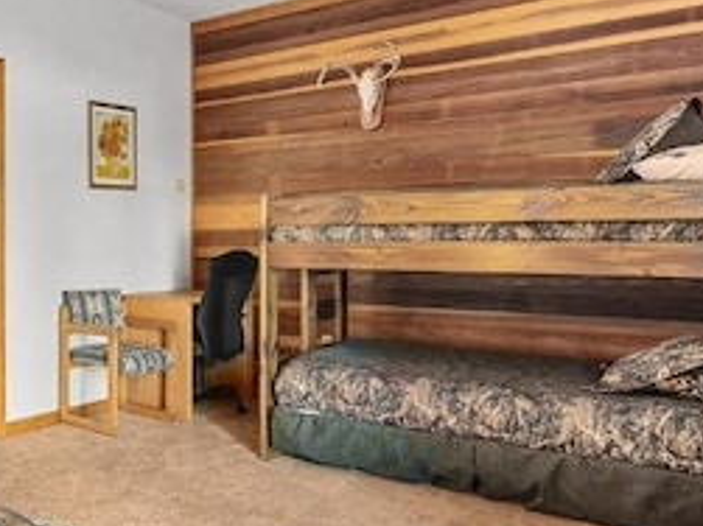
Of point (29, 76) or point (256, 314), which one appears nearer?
point (29, 76)

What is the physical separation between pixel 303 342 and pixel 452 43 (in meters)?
1.89

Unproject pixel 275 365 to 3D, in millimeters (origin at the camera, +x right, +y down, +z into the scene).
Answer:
(-426, 534, 4050)

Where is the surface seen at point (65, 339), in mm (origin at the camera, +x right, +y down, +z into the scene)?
(-1642, 449, 4133)

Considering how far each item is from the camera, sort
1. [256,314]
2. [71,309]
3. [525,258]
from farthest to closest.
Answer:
[256,314] > [71,309] > [525,258]

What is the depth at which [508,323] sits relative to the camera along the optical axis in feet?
14.6

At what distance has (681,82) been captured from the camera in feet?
13.6

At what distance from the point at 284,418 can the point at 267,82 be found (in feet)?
7.79

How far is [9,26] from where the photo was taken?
12.3 feet

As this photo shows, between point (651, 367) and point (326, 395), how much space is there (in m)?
1.30

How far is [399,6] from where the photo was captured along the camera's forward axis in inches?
184

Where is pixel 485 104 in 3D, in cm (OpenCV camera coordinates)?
(67, -88, 451)

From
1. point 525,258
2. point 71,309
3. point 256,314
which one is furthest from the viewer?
point 256,314

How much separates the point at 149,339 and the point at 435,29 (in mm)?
2469

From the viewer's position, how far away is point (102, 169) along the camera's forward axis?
14.6 feet

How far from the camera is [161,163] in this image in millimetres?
5012

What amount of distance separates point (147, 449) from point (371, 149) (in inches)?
87.9

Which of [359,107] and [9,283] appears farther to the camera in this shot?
[359,107]

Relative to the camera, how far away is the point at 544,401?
11.1ft

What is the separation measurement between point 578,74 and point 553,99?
163 mm

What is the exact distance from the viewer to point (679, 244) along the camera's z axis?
3.30 meters

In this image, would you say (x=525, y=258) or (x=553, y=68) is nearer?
(x=525, y=258)

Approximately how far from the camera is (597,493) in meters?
3.28
